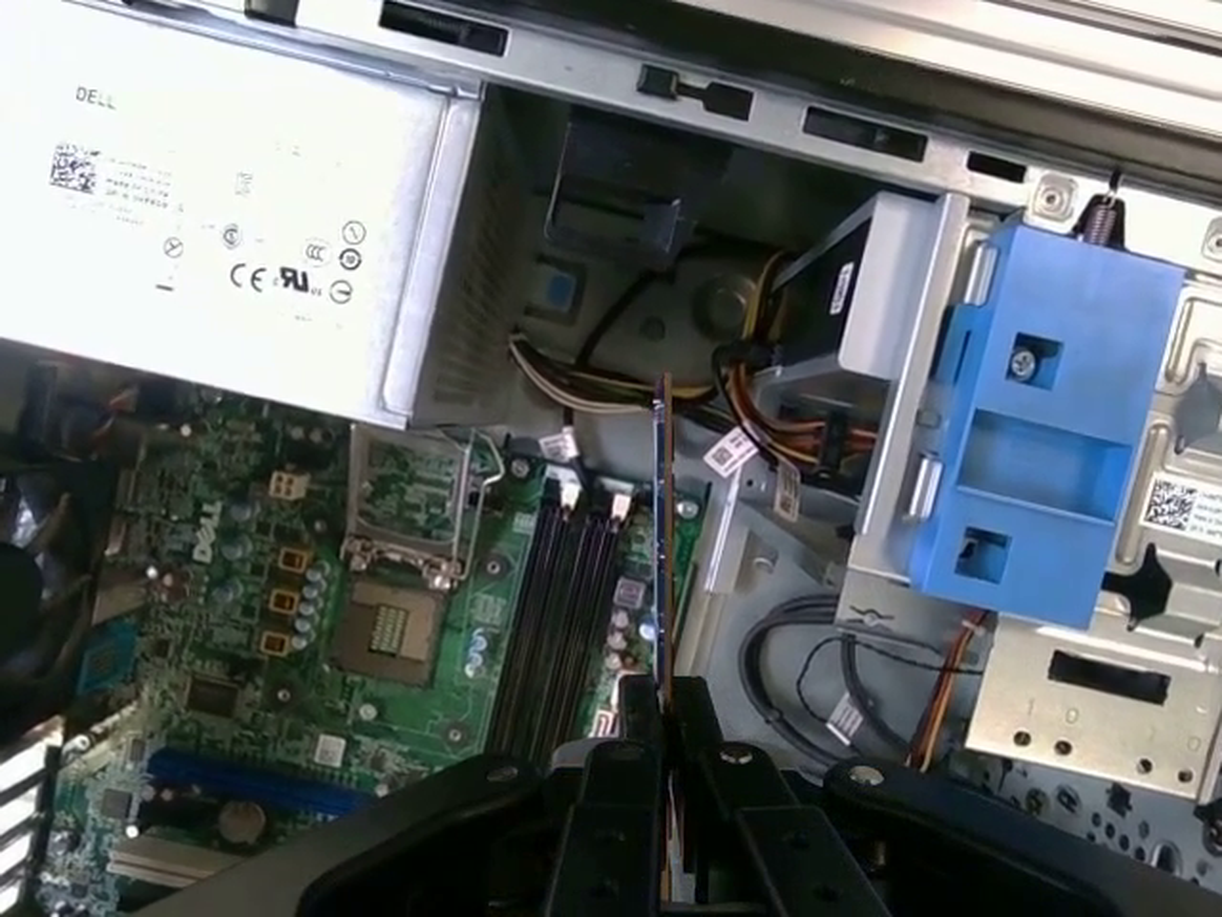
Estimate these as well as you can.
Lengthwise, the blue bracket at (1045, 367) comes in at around 0.081 metres.
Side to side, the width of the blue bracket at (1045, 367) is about 0.042 metres.
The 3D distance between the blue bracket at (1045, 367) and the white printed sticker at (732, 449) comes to 0.136 metres.
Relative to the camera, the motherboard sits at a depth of 0.318 metres.
